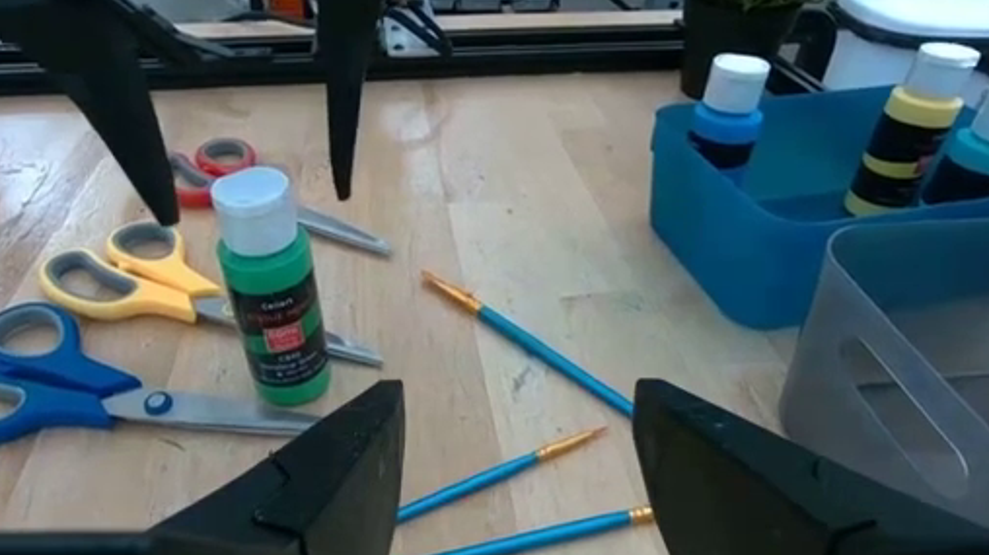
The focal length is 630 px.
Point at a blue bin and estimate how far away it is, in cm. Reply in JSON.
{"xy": [746, 234], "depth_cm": 28.2}
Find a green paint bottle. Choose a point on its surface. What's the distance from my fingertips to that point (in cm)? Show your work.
Where the fingertips would meet: pixel (518, 405), depth: about 10.9 cm
Green paint bottle: pixel (265, 244), depth: about 22.0 cm
Ahead = object depth - fingertip depth = 22.0 - 10.9 = 11.1 cm
Right of the fingertips: about -7.7 cm
Down from the fingertips: about -3.7 cm
Total distance = sqrt(ahead^2 + right^2 + down^2) = sqrt(11.1^2 + (-7.7)^2 + (-3.7)^2) = 14.0 cm
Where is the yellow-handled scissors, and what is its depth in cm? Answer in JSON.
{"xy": [156, 285], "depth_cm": 31.7}
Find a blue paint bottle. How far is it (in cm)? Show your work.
Position in the image: (723, 133)
Opposite edges: (699, 103), (759, 124)
Size in the image = sqrt((759 - 699)^2 + (124 - 103)^2) = 64 px
True size: about 3.1 cm
Depth = focal length * true size / size in the image = 630 * 3.1 / 64 = 30.5 cm
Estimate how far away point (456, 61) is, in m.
0.555
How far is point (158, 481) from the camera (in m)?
0.240
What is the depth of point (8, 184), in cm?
41.3
